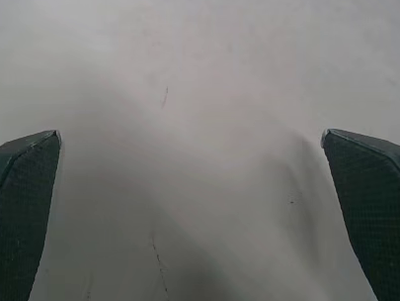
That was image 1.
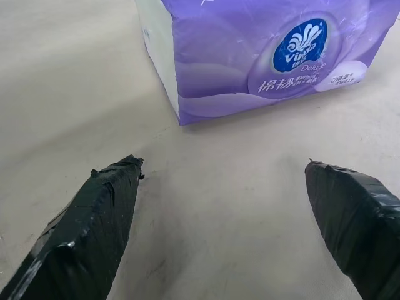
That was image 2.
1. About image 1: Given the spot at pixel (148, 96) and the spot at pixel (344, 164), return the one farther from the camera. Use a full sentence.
Of the spot at pixel (148, 96) and the spot at pixel (344, 164), the one farther from the camera is the spot at pixel (148, 96).
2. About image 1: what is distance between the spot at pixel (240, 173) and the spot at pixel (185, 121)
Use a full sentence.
The distance from the spot at pixel (240, 173) to the spot at pixel (185, 121) is 2.3 cm.
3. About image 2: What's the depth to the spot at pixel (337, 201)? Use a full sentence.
The estimated depth of the spot at pixel (337, 201) from the camera is 7.7 cm.
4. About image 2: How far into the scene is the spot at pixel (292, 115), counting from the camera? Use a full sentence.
Seen from the camera, the spot at pixel (292, 115) lies at a depth of 13.9 cm.
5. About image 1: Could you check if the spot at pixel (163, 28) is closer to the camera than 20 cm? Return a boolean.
True
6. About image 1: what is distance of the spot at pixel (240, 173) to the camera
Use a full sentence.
In camera coordinates, the spot at pixel (240, 173) has a depth of 11.1 cm.
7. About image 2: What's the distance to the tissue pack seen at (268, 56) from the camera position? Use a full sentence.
In camera coordinates, the tissue pack seen at (268, 56) has a depth of 10.8 cm.
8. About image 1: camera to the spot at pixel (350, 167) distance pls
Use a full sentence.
The depth of the spot at pixel (350, 167) is 9.2 cm.
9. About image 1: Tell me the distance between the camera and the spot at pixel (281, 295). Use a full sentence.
The scene depth at the spot at pixel (281, 295) is 9.7 cm.
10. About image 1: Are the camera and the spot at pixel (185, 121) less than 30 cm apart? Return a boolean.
True
